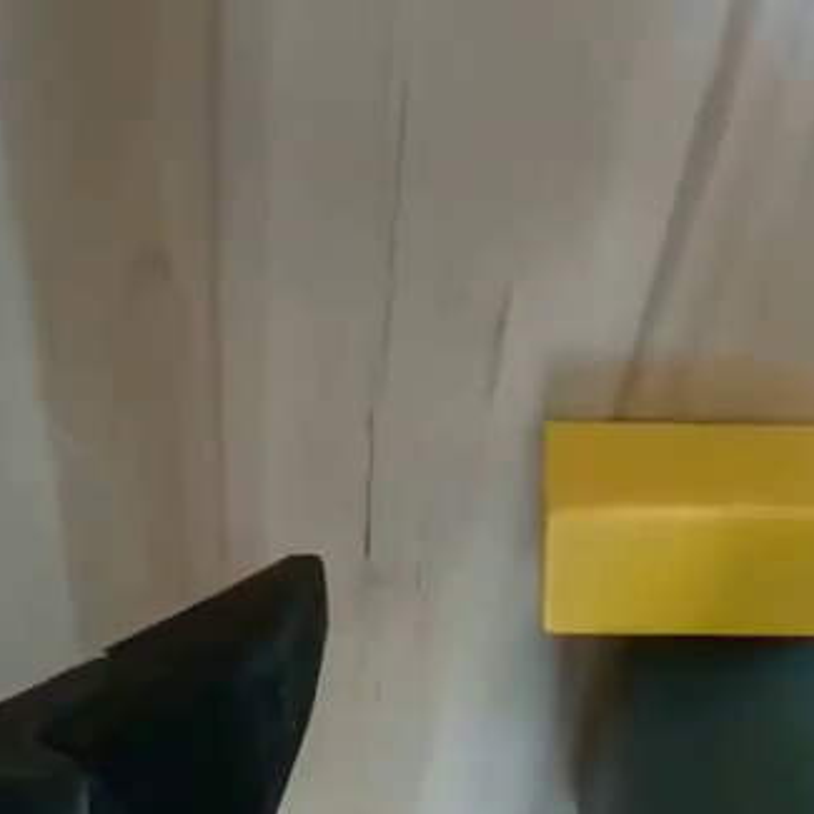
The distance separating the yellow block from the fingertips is 4 cm.
